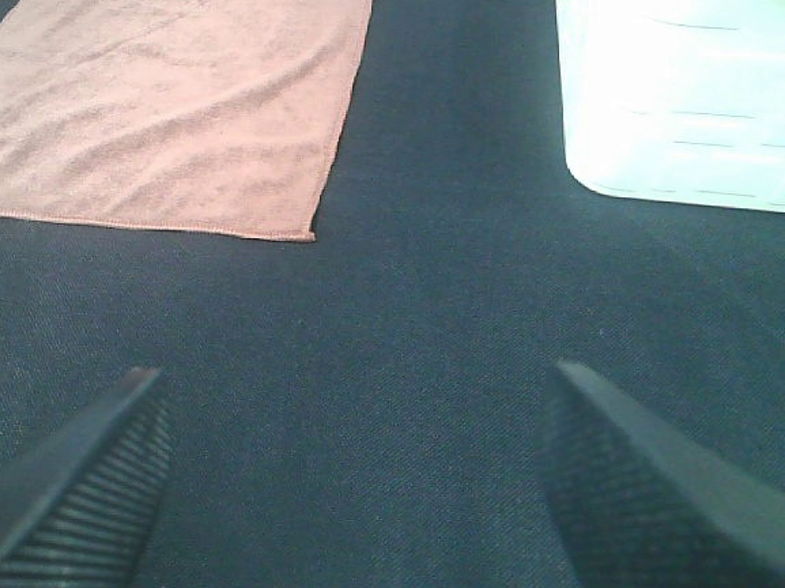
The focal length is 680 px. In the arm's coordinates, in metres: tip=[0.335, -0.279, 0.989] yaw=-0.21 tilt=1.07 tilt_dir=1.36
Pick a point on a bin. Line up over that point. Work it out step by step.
Bin: pixel (663, 72)
Going straight down, the gripper lands: below the image
Error right in the image ≈ 0.179 m
Error up in the image ≈ 0.263 m
Image right, in the arm's axes = (cos(yaw), sin(yaw)) = (cos(-0.21), sin(-0.21)) = (0.978, -0.208)
Image up, in the arm's axes = (-sin(yaw), cos(yaw)) = (0.208, 0.978)
Move = error right × image right + error up × image up = 0.179 × (0.978, -0.208) + 0.263 × (0.208, 0.978) = (0.230, 0.220) m
Target = tip + move = (0.335, -0.279) + (0.230, 0.220) = (0.565, -0.059) m
Distance to move = √(0.230² + 0.220²) = 0.318 m
Lined up to begin with (within 0.02 m)? 0.318 ≥ 0.02, so no
